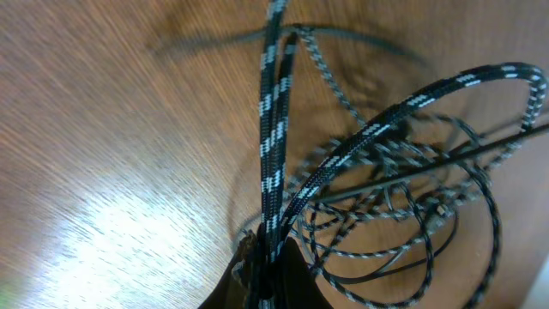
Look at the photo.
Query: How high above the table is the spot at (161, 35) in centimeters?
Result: 0.0
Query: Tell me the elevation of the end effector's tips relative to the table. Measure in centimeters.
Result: 10.1
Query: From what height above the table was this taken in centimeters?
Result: 15.9
